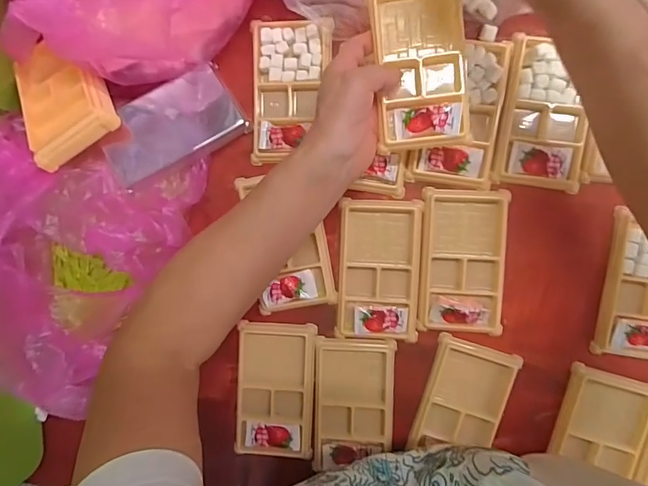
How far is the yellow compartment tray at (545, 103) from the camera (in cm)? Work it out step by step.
Opposite edges: (550, 38), (527, 185)
True size ≈ 13.7 cm
Size in the image = √((550 - 527)² + (185 - 38)²) = 149 px
Focal length ≈ 420 px
Distance from the camera = focal length × true size / size in the image = 420 × 13.7 / 149 = 38.6 cm
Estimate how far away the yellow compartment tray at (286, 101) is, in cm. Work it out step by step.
Opposite edges: (276, 21), (276, 162)
True size ≈ 13.7 cm
Size in the image = 162 - 21 = 141 px
Distance from the camera = focal length × true size / size in the image = 420 × 13.7 / 141 = 40.8 cm
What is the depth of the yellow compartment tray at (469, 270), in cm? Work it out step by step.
Opposite edges: (466, 190), (461, 331)
True size ≈ 13.4 cm
Size in the image = √((466 - 461)² + (331 - 190)²) = 141 px
Distance from the camera = focal length × true size / size in the image = 420 × 13.4 / 141 = 39.9 cm
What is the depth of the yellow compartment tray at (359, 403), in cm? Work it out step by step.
Opposite edges: (337, 338), (331, 468)
True size ≈ 13.0 cm
Size in the image = √((337 - 331)² + (468 - 338)²) = 130 px
Distance from the camera = focal length × true size / size in the image = 420 × 13.0 / 130 = 42.0 cm
